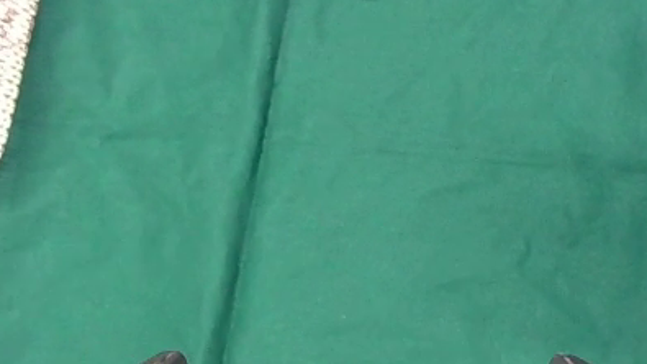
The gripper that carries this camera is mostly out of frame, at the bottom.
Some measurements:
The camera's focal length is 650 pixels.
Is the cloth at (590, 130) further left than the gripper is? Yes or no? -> no
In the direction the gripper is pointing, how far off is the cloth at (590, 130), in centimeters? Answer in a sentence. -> In the pointing direction, the distance still to close between the jaws and the cloth at (590, 130) is 19 cm.
